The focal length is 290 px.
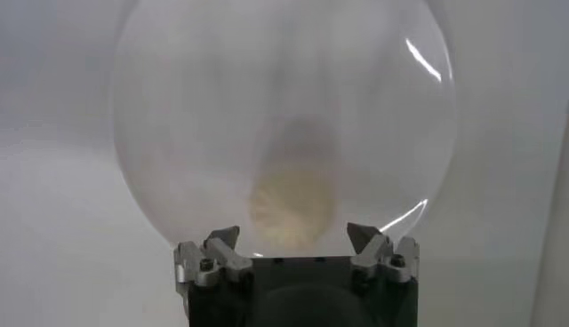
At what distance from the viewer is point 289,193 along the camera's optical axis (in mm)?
293

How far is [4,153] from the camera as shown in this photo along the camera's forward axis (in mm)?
256

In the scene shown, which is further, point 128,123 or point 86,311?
point 86,311

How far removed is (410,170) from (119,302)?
32.0cm

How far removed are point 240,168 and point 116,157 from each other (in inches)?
4.52

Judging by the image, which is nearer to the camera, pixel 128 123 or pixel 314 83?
pixel 128 123

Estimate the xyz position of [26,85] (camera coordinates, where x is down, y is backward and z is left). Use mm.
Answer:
(-72, -253, 227)

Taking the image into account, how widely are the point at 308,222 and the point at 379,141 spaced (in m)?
0.110

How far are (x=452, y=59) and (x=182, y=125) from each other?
0.927 ft

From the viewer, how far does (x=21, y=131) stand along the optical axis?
25.6cm

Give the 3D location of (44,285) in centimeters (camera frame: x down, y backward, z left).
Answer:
(11.0, -27.2, 22.7)

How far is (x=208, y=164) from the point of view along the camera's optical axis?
27.9 centimetres

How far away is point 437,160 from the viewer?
11.84 inches

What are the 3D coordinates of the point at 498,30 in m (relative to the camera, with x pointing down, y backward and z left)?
(-0.146, -0.307, -0.225)

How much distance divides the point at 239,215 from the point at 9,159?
209mm

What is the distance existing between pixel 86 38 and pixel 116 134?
0.093m

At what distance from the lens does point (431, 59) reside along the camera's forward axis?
0.283 metres

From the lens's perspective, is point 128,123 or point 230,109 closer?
point 128,123

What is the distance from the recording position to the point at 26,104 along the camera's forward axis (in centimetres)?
25.4

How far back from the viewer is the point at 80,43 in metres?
0.256

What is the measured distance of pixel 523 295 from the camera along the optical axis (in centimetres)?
35.6
